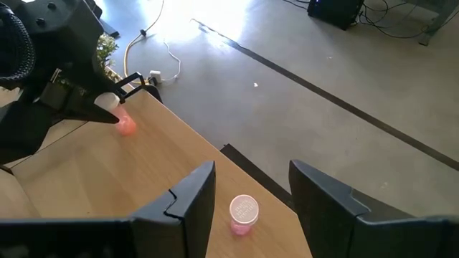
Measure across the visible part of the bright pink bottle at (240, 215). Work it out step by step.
True span ≈ 2.5 cm
Opposite edges: (230, 215), (258, 215)
Span in pixels = 258 - 230 = 28 px
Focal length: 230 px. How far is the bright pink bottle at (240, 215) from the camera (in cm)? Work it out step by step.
Depth = focal length * true span / span in pixels = 230 * 2.5 / 28 = 20.5 cm
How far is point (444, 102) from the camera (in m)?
1.795
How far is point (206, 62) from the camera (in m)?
1.926
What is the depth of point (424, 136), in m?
1.591
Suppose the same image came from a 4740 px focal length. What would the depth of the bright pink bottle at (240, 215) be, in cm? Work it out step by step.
Depth = focal length * true span / span in pixels = 4740 * 2.5 / 28 = 423.2 cm
